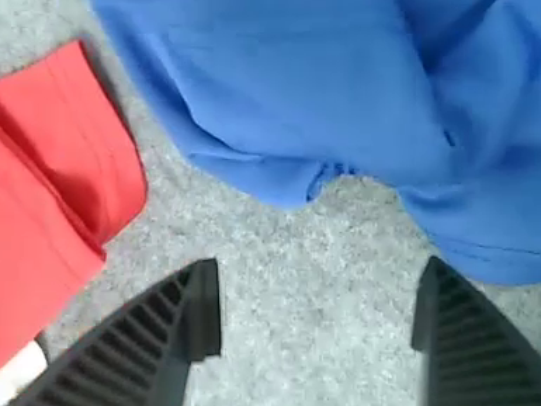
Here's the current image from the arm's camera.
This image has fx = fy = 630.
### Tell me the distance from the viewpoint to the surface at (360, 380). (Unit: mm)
271 millimetres

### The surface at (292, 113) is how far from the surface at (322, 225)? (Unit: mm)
77 millimetres

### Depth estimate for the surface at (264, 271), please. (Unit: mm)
272 millimetres

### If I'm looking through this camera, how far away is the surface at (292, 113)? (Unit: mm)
200 millimetres

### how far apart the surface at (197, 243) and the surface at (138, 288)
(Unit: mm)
35 millimetres

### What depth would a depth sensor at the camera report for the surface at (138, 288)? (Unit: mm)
284 millimetres

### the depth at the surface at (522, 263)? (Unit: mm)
233 millimetres

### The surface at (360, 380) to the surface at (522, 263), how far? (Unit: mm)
84 millimetres

